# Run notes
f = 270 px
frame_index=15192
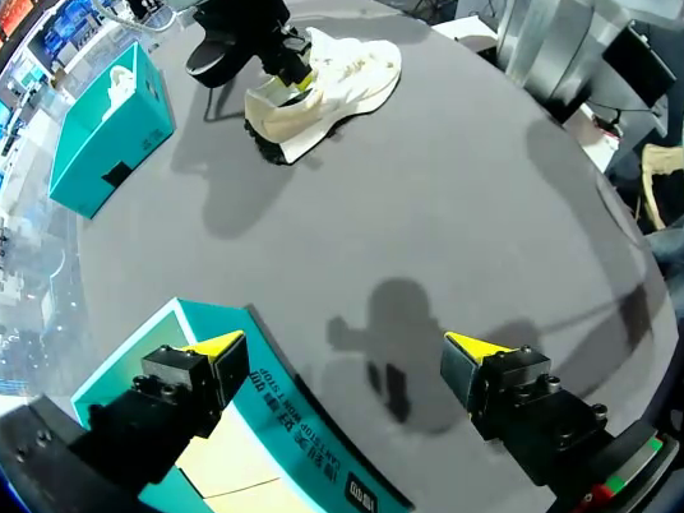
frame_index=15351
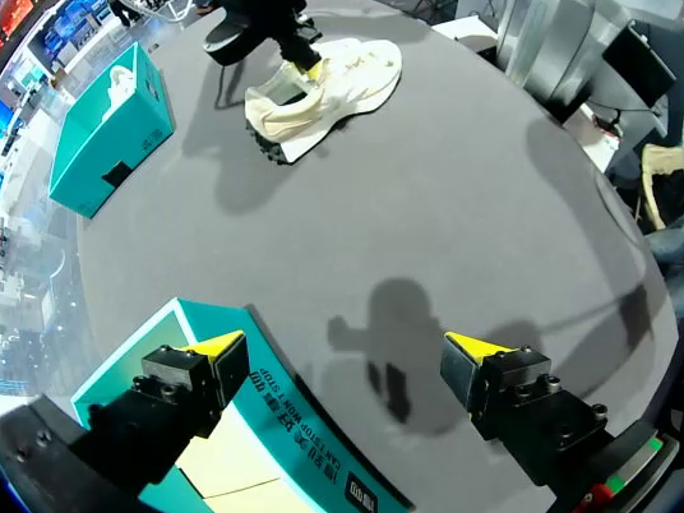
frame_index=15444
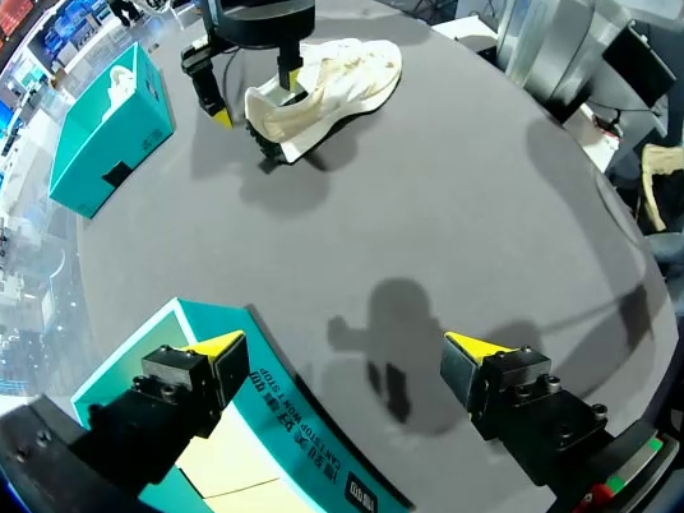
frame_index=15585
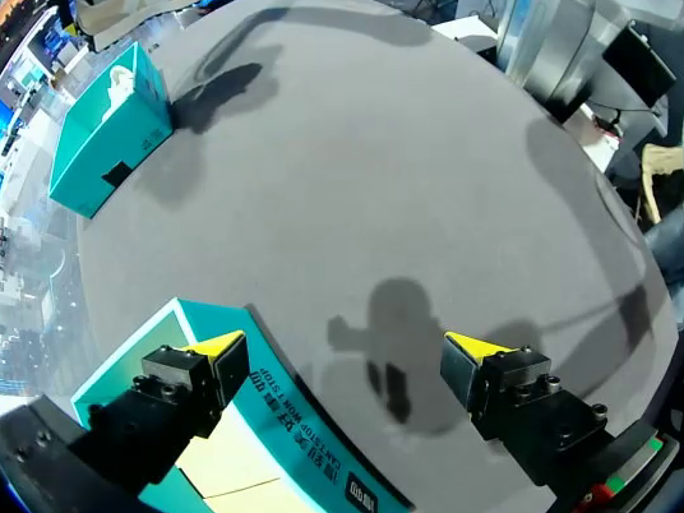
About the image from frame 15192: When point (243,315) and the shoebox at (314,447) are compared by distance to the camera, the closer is the shoebox at (314,447).
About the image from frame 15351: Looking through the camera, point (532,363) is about 6.7 cm away.
